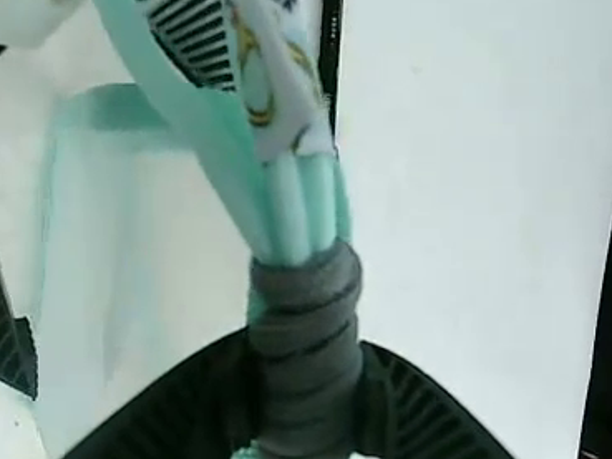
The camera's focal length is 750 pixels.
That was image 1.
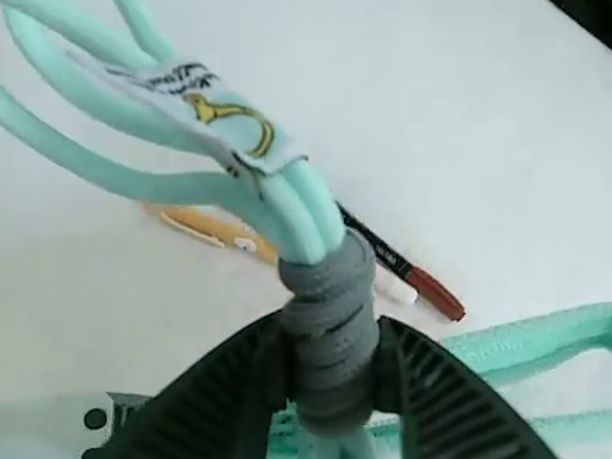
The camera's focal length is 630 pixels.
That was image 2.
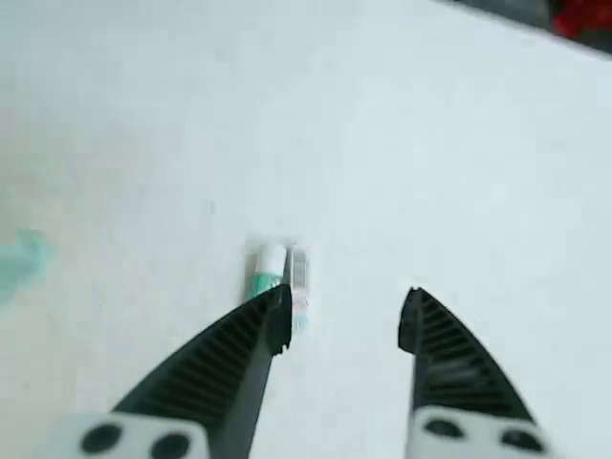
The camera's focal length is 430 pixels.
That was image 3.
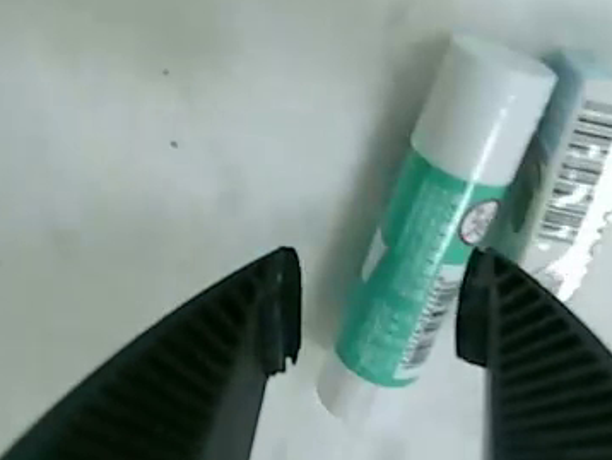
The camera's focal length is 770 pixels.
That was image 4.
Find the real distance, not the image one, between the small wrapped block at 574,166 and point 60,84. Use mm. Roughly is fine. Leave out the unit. 106
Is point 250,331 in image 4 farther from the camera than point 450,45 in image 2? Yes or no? No
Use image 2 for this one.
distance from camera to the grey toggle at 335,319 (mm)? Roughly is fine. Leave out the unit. 121
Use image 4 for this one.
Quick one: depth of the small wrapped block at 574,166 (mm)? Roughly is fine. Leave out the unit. 148
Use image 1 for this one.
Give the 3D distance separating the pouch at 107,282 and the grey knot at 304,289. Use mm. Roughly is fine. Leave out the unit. 179
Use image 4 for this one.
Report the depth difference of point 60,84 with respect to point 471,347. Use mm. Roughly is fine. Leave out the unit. 39
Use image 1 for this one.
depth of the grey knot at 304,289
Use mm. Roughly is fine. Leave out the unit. 117
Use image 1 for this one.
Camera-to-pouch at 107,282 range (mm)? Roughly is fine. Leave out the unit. 280
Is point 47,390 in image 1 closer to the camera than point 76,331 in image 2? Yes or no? Yes
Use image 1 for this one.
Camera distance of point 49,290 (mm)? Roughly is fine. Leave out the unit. 272
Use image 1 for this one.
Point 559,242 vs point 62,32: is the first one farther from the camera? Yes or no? Yes
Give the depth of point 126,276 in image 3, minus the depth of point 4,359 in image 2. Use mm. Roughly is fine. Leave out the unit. -46
